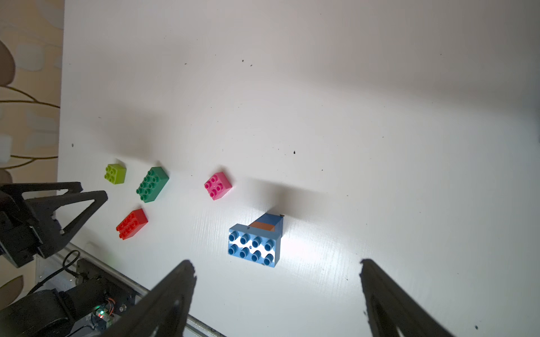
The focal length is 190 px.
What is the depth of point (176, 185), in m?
0.358
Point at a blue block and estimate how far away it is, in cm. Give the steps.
Pixel: (254, 243)
Endpoints: (229, 235), (280, 241)
Span in the image = sqrt((280 - 229)**2 + (241 - 235)**2) = 51 px
Actual span ~ 6.4 cm
Distance from the camera = focal length * actual span / span in the image = 190 * 6.4 / 51 = 23.8 cm
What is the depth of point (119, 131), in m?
0.407
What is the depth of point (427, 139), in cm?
22.8
